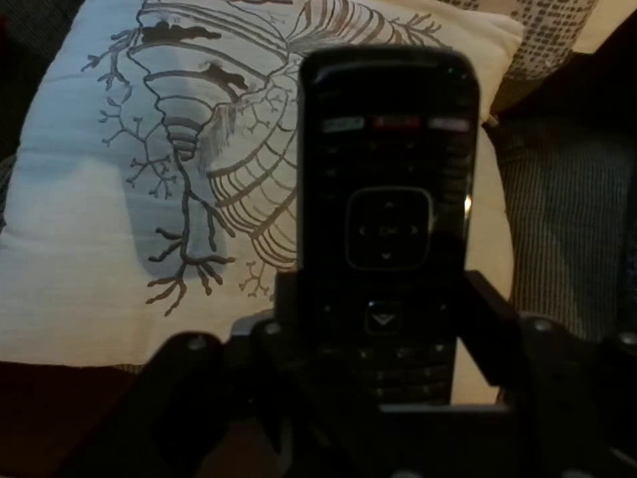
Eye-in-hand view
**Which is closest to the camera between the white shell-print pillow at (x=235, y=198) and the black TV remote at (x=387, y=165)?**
The black TV remote.

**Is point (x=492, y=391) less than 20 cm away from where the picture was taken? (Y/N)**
N.

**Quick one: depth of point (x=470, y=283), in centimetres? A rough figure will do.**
Approximately 16 cm.

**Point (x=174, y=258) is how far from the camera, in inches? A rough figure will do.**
Approximately 13 in.

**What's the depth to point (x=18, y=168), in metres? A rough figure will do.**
Approximately 0.32 m.

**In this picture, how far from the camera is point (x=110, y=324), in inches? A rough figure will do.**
Approximately 13 in.

